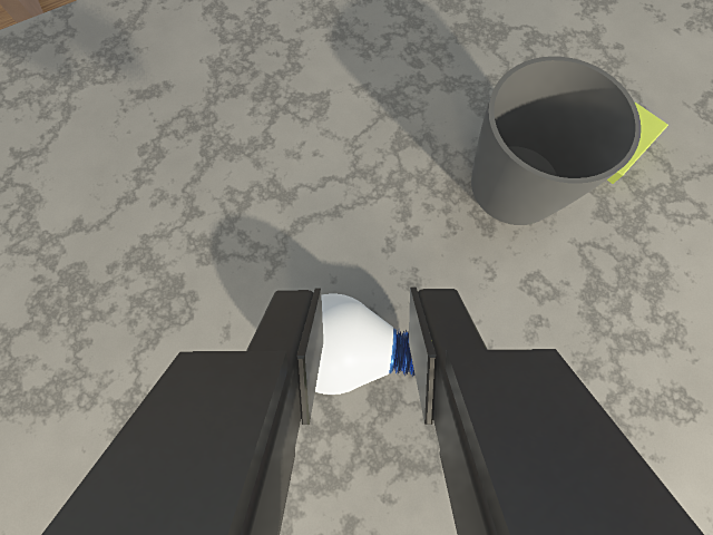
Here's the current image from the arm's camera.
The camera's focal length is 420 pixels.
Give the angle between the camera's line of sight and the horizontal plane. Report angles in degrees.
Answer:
72 degrees
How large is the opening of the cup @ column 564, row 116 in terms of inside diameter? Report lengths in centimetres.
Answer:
7 cm
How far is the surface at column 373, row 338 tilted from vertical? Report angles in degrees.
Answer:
59 degrees
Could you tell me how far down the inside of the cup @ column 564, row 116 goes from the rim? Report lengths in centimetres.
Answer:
7 cm
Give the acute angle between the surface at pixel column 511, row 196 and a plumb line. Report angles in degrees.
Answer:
7 degrees
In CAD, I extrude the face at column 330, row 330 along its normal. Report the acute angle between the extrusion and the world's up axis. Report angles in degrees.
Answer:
6 degrees
